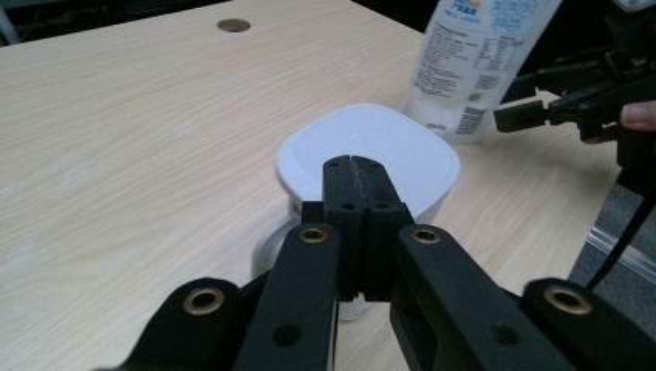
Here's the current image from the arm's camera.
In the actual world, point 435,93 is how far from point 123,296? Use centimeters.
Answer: 31.4 cm or so.
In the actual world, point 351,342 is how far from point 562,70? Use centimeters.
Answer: 32.3 cm or so.
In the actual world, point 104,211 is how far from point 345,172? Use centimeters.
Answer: 23.5 cm or so.
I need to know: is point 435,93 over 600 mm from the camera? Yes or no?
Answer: No
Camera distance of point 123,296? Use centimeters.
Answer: 21.8 cm from the camera.
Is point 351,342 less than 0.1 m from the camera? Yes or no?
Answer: No
